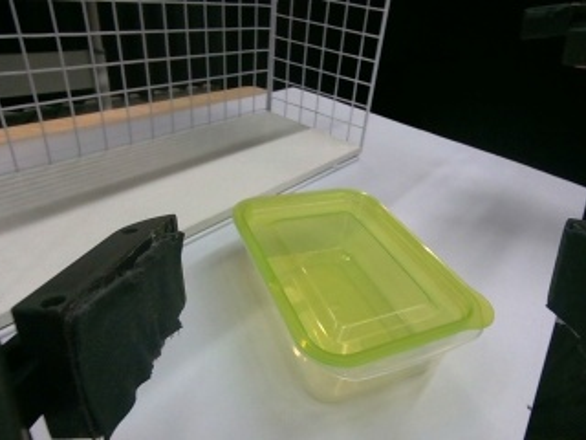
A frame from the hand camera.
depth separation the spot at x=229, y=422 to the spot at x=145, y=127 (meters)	0.294
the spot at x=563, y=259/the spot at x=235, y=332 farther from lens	spot at x=235, y=332
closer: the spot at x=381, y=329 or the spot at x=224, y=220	spot at x=381, y=329
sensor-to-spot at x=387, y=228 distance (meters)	0.284
